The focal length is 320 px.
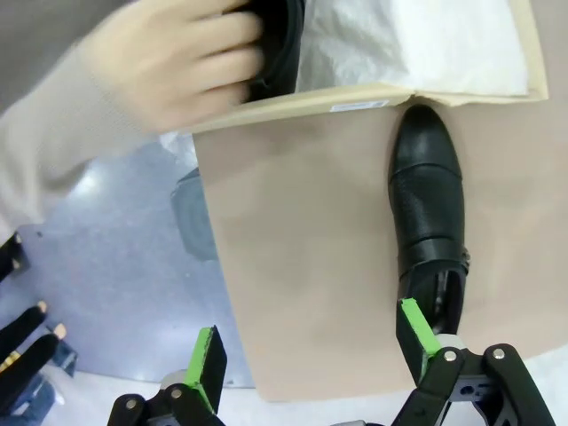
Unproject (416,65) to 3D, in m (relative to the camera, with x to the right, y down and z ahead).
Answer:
(0.097, -0.127, 0.211)

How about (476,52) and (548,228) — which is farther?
(548,228)

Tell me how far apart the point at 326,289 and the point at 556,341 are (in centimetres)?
42.6

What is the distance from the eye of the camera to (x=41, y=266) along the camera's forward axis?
5.053ft

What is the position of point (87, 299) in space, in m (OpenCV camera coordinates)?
(-1.160, 0.391, 1.555)

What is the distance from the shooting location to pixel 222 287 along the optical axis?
4.595 ft

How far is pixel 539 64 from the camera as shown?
0.256 meters

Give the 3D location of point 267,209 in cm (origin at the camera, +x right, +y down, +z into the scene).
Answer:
(-2.7, -2.5, 37.9)

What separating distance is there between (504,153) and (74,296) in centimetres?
202.1

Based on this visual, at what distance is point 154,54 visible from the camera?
0.164m

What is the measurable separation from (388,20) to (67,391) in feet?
9.259

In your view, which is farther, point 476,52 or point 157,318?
point 157,318

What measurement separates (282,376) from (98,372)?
1954 millimetres

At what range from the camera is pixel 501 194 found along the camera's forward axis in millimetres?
339

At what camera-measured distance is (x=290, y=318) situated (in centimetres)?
42.0

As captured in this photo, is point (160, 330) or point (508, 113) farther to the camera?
point (160, 330)

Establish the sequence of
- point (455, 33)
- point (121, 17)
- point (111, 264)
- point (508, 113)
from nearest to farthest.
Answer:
point (121, 17) → point (455, 33) → point (508, 113) → point (111, 264)

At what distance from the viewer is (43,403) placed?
1.673 metres

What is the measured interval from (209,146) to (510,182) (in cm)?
37.5

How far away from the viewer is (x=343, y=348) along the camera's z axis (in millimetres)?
427

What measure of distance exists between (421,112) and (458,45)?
0.297ft

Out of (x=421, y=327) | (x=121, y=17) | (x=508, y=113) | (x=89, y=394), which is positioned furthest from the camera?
(x=89, y=394)

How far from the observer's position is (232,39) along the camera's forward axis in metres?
0.176
